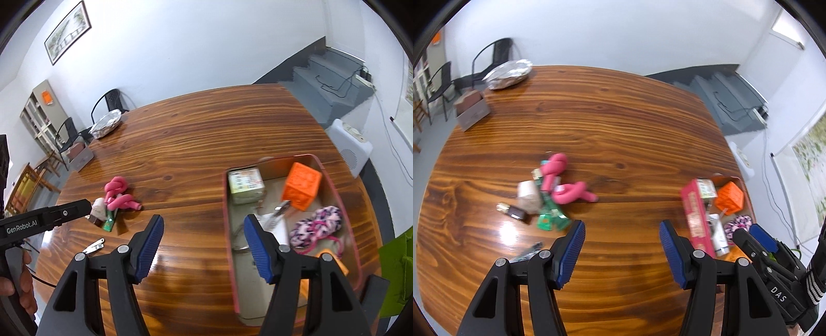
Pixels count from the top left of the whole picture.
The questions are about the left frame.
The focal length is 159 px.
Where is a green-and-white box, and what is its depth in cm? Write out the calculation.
Position in the image: (245, 185)
Opposite edges: (243, 169), (249, 203)
Span in pixels = √((249 - 243)² + (203 - 169)²) = 35 px
Real span ≈ 5.9 cm
Depth = focal length · real span / span in pixels = 159 · 5.9 / 35 = 26.8 cm
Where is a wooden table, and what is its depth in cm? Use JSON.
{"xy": [196, 145], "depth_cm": 41.5}
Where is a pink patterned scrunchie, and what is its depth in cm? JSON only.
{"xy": [318, 226], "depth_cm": 17.3}
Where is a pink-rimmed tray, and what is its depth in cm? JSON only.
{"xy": [228, 212], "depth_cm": 23.0}
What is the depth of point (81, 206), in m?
0.13
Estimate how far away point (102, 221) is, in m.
0.32
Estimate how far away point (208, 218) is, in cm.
27.6
